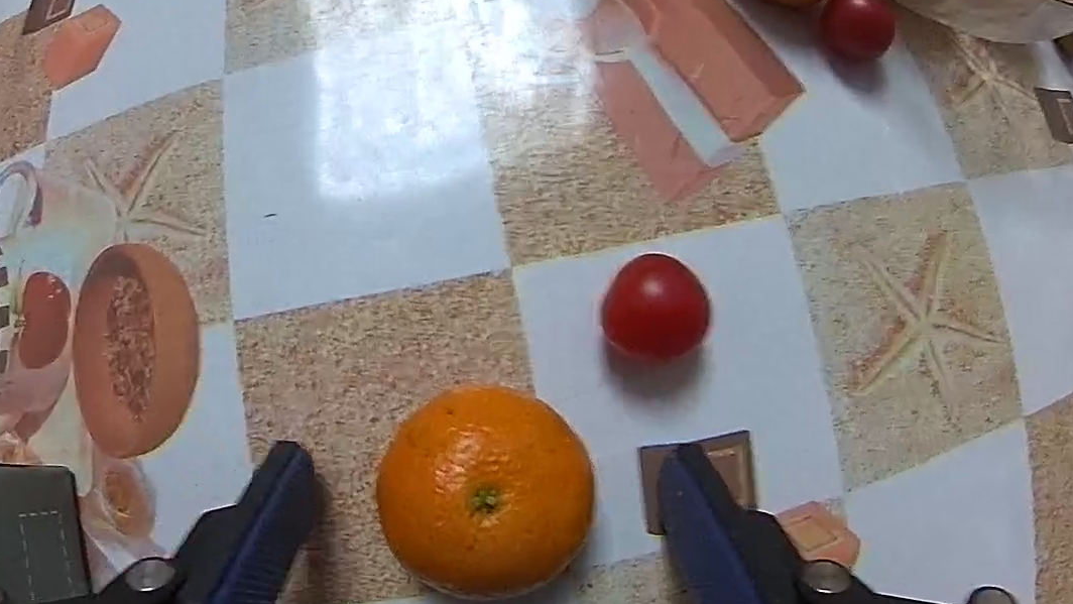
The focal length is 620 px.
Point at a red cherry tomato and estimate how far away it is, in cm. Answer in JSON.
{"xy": [654, 307], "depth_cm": 11.3}
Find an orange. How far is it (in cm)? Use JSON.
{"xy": [486, 484], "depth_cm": 9.5}
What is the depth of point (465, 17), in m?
0.147
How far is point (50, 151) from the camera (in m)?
0.150
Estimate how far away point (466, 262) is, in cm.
13.4
